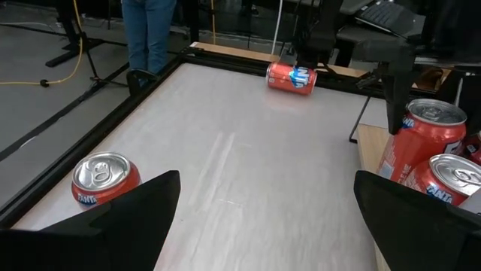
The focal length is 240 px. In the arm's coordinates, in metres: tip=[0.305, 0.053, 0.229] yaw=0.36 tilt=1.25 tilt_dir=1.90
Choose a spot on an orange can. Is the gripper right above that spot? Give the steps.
Orange can: at (105, 181)
Where the gripper would land: below the picture
Error right in the picture ≈ -0.135 m
Error up in the picture ≈ 0.086 m
Picture right, in the arm's axes = (cos(yaw), sin(yaw)) = (cos(0.36), sin(0.36)) = (0.936, 0.352)
Picture up, in the arm's axes = (-sin(yaw), cos(yaw)) = (-0.352, 0.936)
Move = error right * picture right + error up * picture up = -0.135 * (0.936, 0.352) + 0.086 * (-0.352, 0.936) = (-0.157, 0.033) m
New position = tip + move = (0.305, 0.053) + (-0.157, 0.033) = (0.148, 0.086) m
Distance to move = sqrt((-0.157)^2 + 0.033^2) = 0.160 m
Lined up (within 0.02 m)? 0.160 >= 0.02, so no
